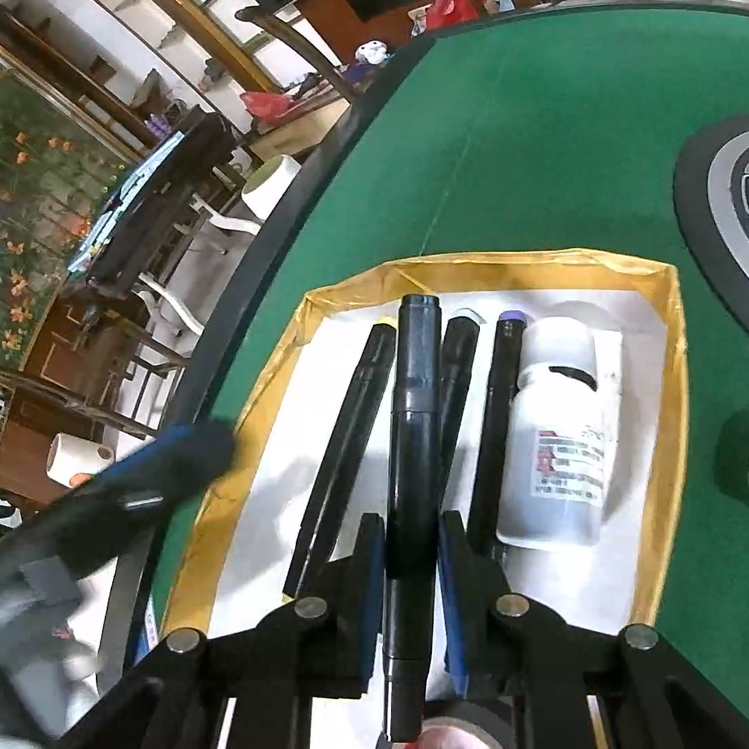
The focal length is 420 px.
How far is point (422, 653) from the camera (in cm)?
11.1
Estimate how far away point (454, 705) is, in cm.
12.3
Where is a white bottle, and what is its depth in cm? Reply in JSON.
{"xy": [557, 445], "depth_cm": 12.8}
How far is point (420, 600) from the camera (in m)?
0.11
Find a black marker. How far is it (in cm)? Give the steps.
Position in the image: (413, 431)
Edges: (387, 518), (438, 520)
Size in the image = √((438 - 387)² + (520 - 518)²) = 51 px
Actual size ≈ 1.5 cm
Distance = focal length × actual size / size in the image = 420 × 1.5 / 51 = 12.4 cm
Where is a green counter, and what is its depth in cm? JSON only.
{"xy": [550, 144], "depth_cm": 23.2}
